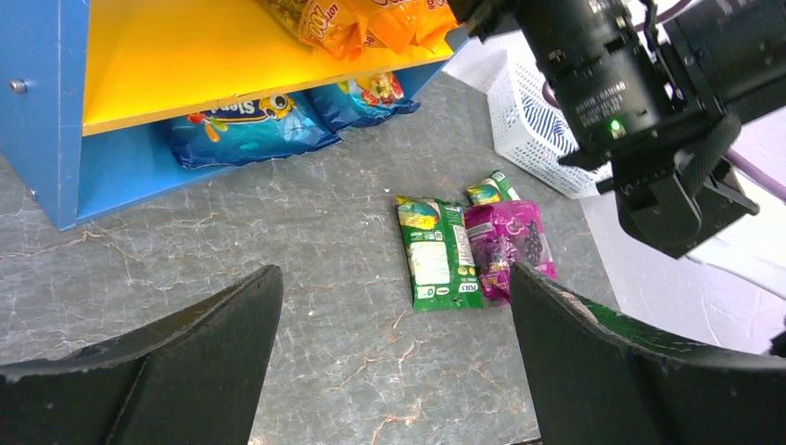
### Along whichever side is longest, how long is the green bag?
1: 54cm
2: 16cm
3: 29cm
4: 9cm
2: 16cm

### Depth of the orange bags from the viewer?
1: 72cm
2: 34cm
2: 34cm

### the depth at the tabletop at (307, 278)?
1: 44cm
2: 29cm
1: 44cm

### The green bag is how far from the camera?
1: 55cm
2: 82cm
1: 55cm

